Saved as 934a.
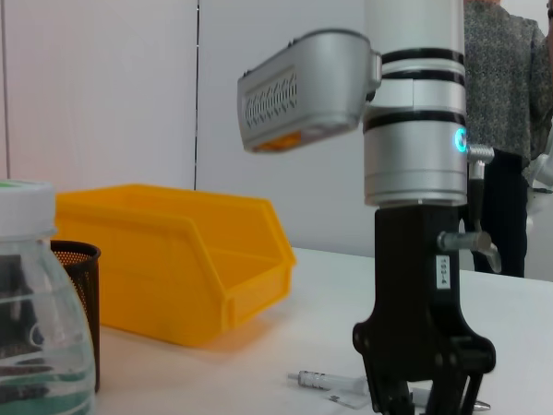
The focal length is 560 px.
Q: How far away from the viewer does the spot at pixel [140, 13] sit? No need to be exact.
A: 78 cm.
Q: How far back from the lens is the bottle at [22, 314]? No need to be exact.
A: 20 cm.
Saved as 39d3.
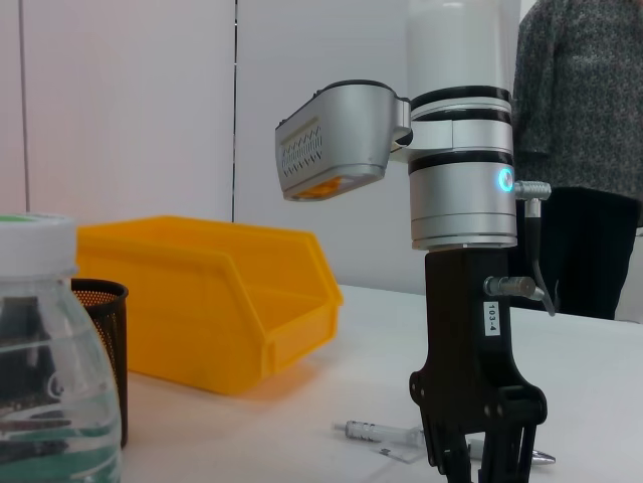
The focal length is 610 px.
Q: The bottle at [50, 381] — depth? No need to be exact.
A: 20 cm.
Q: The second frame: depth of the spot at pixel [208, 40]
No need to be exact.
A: 86 cm.
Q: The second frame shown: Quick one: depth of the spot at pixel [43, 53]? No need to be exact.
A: 59 cm.
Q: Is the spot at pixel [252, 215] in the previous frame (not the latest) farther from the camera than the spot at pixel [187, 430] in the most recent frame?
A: Yep.
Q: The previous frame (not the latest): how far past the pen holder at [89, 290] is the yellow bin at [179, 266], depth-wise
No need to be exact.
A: 8 cm.
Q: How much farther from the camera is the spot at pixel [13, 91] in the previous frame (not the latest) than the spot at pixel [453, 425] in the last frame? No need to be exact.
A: 28 cm.
